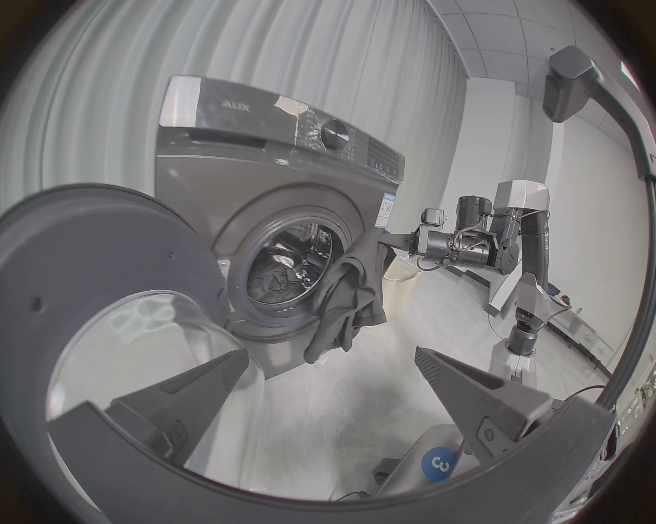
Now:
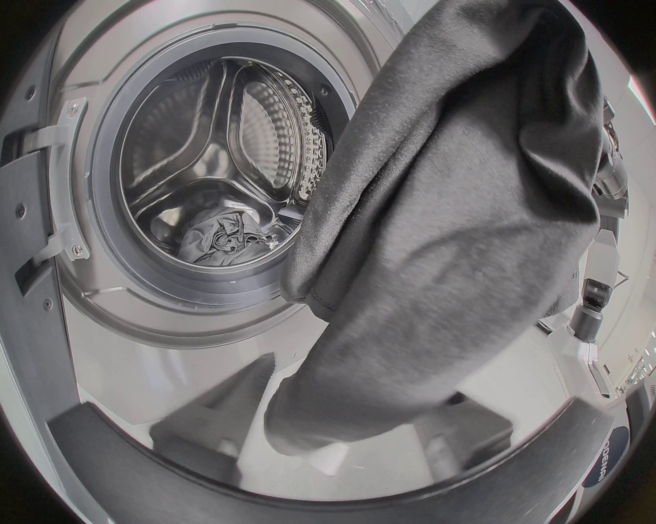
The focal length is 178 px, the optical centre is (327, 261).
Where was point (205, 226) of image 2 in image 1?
[265, 276]
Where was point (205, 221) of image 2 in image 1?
[264, 273]
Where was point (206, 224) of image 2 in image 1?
[265, 275]
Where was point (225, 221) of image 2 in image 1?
[276, 273]
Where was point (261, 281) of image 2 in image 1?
[300, 309]
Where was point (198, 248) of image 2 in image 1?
[262, 290]
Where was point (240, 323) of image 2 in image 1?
[289, 331]
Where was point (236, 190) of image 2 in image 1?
[279, 249]
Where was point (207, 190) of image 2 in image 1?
[261, 251]
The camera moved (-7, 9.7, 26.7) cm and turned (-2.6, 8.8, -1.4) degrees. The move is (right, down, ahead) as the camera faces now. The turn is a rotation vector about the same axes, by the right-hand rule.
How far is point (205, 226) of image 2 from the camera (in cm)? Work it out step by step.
Same point in image 1: (265, 276)
Lens distortion: too large to triangulate
Depth by eye ≈ 34.5 cm
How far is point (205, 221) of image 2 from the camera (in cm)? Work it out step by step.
Same point in image 1: (264, 273)
Lens distortion: too large to triangulate
Depth by eye ≈ 35.0 cm
